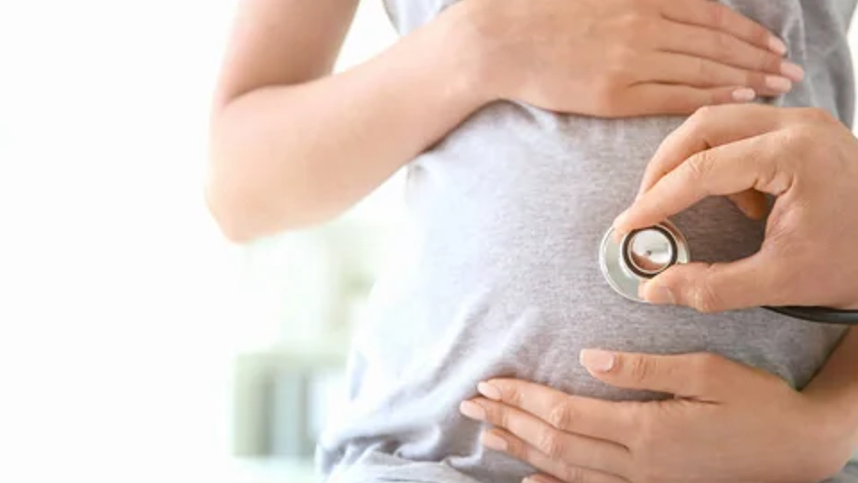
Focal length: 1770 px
**Question:** Can you estimate how wide the stethoscope chest piece actually is?
**Answer:** around 4.4 cm

**Question:** Where along the depth axis is the stethoscope chest piece, counting from the camera?
**Answer:** around 87.8 cm

